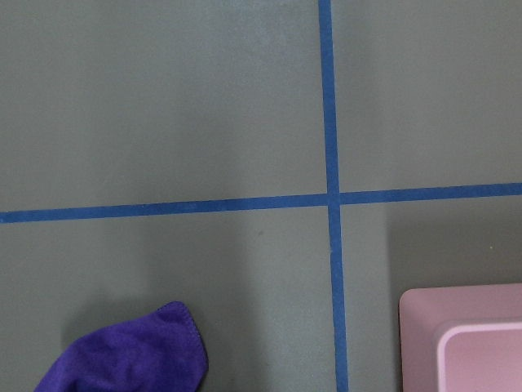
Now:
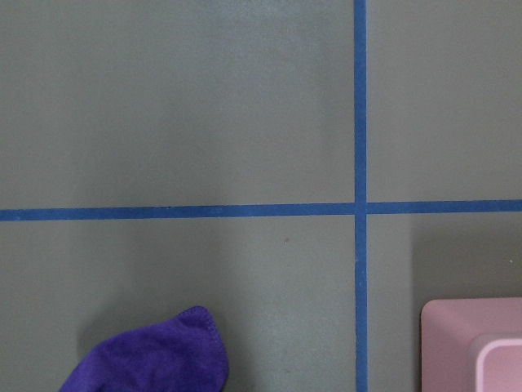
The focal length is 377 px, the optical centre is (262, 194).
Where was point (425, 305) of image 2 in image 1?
[402, 294]
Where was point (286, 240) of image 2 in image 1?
[260, 233]
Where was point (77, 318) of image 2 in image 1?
[60, 316]
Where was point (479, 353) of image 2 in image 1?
[440, 339]
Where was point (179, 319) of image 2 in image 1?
[157, 314]
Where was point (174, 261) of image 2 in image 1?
[151, 258]
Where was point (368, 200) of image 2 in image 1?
[340, 190]
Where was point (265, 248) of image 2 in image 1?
[240, 242]
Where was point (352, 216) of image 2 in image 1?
[326, 207]
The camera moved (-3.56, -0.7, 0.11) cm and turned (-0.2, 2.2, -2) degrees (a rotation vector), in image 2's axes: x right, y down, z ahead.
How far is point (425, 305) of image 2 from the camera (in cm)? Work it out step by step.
In image 1: (402, 294)
Lens distortion: small
With the camera's turn undone = (402, 294) rotated by (0.2, -2.2, 2) degrees = (382, 296)
Disparity in x = 382 - 425 = -43 px
Pixels from centre = 382 - 262 = 120 px
Depth = (focal length * move right - pixels from centre * move ahead) / disparity = (377 * (-3.56) - 120 * 0.11) / (-43) = (-1342.12 - 13.2) / (-43) = -1355.32 / (-43) = 31.5 cm
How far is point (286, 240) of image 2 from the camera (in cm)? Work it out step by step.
In image 1: (260, 233)
Lens distortion: small
With the camera's turn undone = (260, 233) rotated by (0.2, -2.2, 2) degrees = (244, 231)
Disparity in x = 244 - 286 = -42 px
Pixels from centre = 244 - 262 = -18 px
Depth = (focal length * move right - pixels from centre * move ahead) / disparity = (377 * (-3.56) - (-18) * 0.11) / (-42) = (-1342.12 - (-1.98)) / (-42) = -1340.14 / (-42) = 31.9 cm
